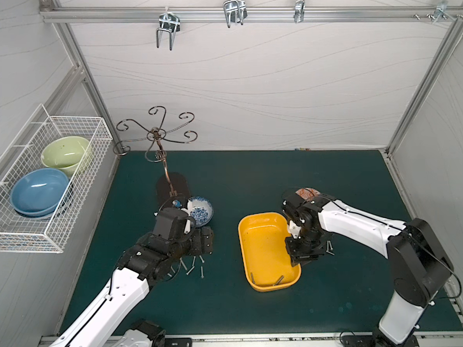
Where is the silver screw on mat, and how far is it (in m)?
(193, 265), 0.906 m
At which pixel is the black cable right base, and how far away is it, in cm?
(344, 331), 77.9 cm
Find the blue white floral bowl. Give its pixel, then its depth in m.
(201, 210), 1.027 m
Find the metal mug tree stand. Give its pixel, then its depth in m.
(158, 135), 0.840 m
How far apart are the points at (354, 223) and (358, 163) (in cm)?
69.4
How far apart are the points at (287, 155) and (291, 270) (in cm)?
51.7
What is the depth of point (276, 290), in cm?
84.9
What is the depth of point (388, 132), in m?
1.207
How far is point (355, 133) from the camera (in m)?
1.210
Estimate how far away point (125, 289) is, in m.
0.503
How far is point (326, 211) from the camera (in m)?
0.642
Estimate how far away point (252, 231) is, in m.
0.970
